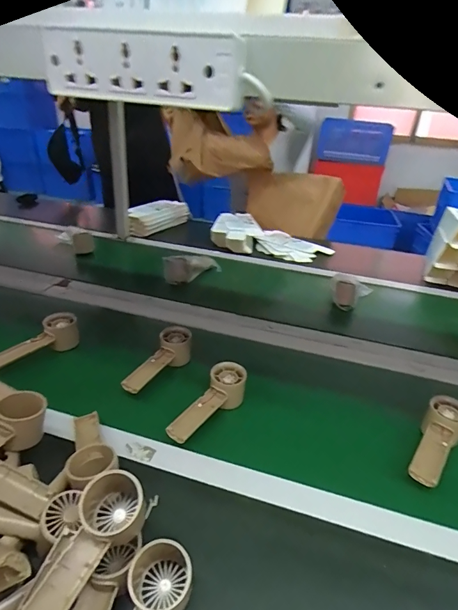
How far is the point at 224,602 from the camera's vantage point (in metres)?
0.40

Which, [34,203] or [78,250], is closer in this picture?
[78,250]

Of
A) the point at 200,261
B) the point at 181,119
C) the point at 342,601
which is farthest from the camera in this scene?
the point at 181,119

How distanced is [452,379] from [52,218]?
4.789 ft

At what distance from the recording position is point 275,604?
40.3cm

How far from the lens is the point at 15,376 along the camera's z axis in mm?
642

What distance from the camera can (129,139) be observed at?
117.3 cm

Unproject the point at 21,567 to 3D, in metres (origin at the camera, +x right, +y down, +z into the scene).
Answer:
(-0.183, 0.231, 0.328)

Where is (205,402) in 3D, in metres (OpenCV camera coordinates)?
(-0.036, 0.150, 0.572)

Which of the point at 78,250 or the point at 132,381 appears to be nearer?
the point at 132,381

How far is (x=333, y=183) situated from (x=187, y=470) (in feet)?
4.12

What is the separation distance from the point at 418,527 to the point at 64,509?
415 millimetres

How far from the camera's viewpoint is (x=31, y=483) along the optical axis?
40.1 centimetres

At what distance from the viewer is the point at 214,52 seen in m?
0.28

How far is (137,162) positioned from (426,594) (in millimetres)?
1277

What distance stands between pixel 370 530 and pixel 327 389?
271 millimetres

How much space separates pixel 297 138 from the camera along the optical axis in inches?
62.05

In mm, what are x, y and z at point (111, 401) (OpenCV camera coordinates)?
(-209, 173, 664)

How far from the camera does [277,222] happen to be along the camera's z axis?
162.2cm

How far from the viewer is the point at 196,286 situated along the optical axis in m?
0.97

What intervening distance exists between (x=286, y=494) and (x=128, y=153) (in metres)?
1.08

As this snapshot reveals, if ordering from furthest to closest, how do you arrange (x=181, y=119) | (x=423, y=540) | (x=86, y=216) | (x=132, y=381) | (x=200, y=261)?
(x=86, y=216)
(x=181, y=119)
(x=200, y=261)
(x=132, y=381)
(x=423, y=540)

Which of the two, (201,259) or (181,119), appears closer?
(201,259)
